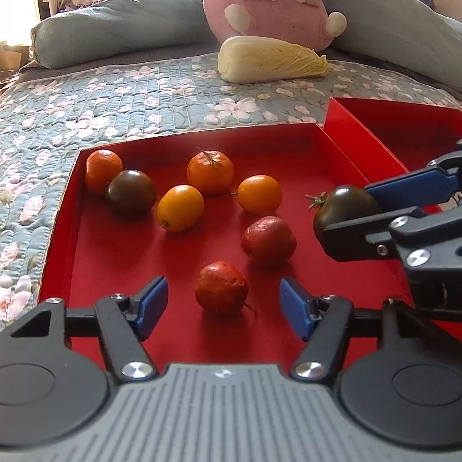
[request] Would a robot that believes the dark tomato at <131, 197> is further right than the small red fruit at <268, 241> in this view be mistaken?
[reply] yes
[request] If a robot told to pick up whichever of the small red fruit at <268, 241> or the dark tomato at <131, 197> is on the left grabbed the wrong one, which did it grab?
[reply] the small red fruit
